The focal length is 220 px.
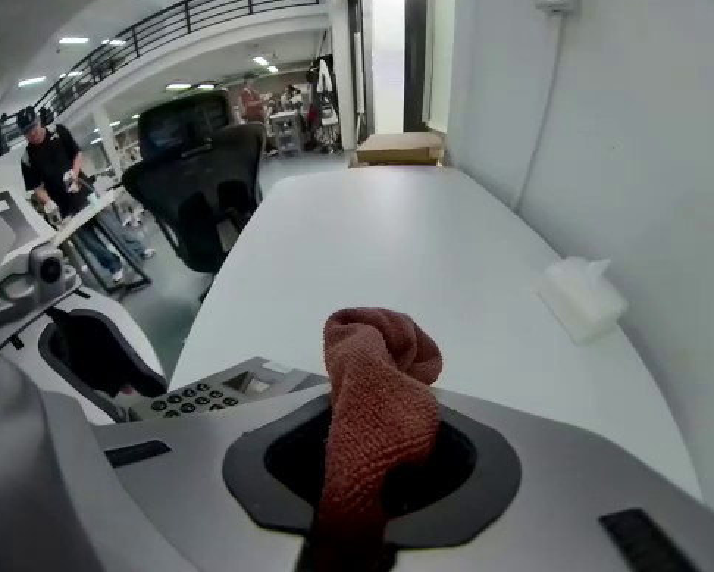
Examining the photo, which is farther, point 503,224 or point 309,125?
point 309,125

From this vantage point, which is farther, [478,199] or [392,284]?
[478,199]

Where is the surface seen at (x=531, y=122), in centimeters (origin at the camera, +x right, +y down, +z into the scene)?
(38.4, -36.5, 33.7)

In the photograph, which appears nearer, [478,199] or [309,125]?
[478,199]

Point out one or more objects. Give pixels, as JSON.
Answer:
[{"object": "cloth", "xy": [373, 402]}]

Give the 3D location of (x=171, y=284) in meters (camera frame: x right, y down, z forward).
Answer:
(-1.461, 0.002, 1.489)

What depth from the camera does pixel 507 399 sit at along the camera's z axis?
0.177 meters

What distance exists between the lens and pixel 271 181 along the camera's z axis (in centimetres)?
274.1

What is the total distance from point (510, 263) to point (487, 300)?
10.2 centimetres

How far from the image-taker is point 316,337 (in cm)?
25.0

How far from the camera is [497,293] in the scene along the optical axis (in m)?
0.270

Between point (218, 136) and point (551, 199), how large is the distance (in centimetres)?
93.7

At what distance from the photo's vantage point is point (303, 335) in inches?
9.95

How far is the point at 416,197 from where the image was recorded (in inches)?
19.18

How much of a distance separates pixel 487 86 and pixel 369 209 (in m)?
0.489

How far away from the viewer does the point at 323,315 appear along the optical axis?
0.891ft

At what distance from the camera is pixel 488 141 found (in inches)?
19.12

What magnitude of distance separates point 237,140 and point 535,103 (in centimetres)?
87.1
